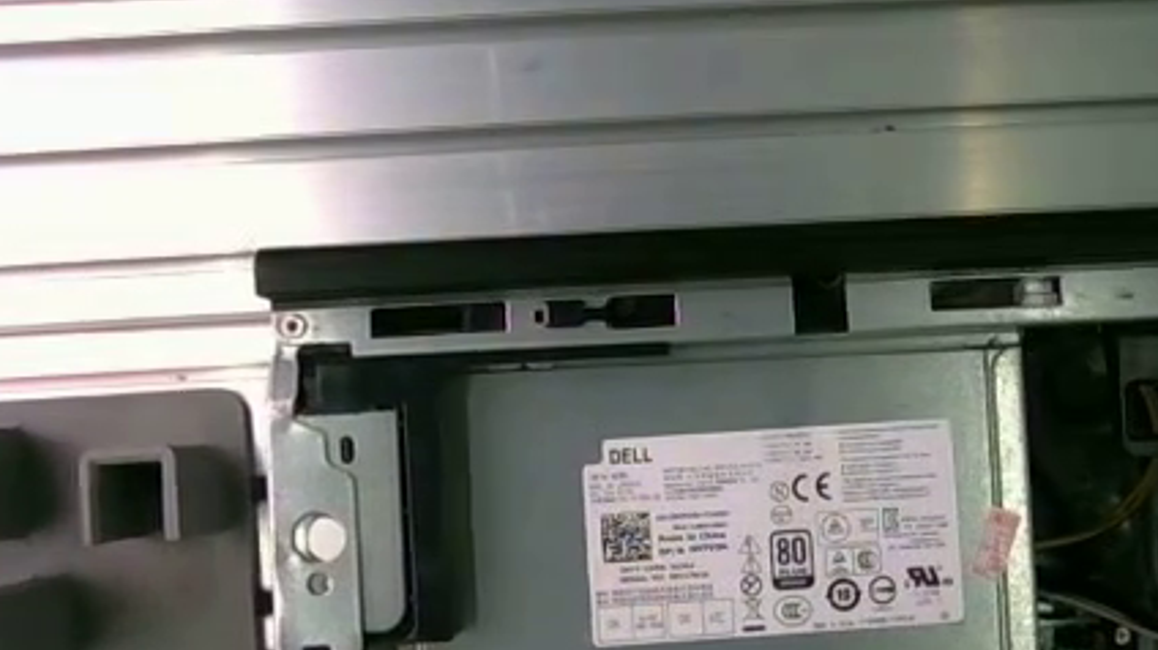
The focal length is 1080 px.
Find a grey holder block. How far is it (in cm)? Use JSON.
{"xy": [167, 492], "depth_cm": 33.3}
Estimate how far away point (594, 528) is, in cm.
22.3
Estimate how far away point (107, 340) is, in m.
0.379
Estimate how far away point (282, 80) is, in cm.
38.2
